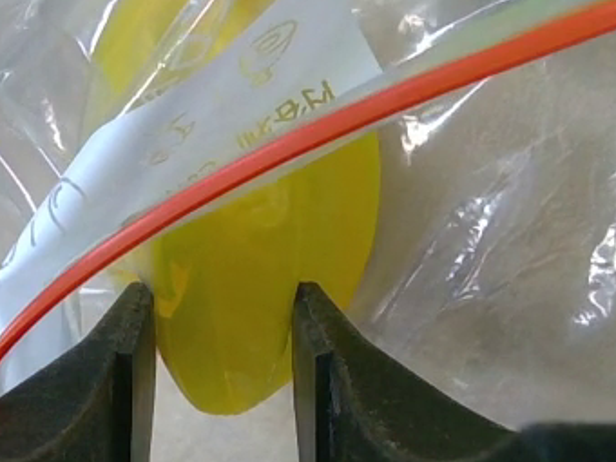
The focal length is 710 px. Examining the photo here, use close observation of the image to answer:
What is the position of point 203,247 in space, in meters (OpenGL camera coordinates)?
(-0.020, -0.003, -0.133)

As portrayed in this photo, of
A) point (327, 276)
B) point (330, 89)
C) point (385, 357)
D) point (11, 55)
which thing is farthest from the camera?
point (11, 55)

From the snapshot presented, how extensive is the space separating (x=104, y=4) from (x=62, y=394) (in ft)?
0.49

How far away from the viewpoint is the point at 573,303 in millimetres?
170

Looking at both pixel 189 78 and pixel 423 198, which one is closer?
pixel 189 78

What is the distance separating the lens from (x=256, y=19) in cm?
13.4

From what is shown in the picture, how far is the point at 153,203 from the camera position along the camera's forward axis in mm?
130

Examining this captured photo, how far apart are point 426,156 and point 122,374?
3.92 inches

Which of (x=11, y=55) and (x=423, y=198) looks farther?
(x=11, y=55)

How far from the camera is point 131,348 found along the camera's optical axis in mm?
110

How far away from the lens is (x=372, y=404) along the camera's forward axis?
87mm

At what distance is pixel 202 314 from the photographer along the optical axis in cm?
13.9

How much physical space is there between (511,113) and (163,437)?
0.476 feet

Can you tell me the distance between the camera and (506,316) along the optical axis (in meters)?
0.18

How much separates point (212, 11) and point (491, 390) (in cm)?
11.4

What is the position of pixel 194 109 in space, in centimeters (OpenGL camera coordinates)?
(-2.1, 2.2, -12.9)

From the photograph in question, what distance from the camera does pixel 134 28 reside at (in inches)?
5.40
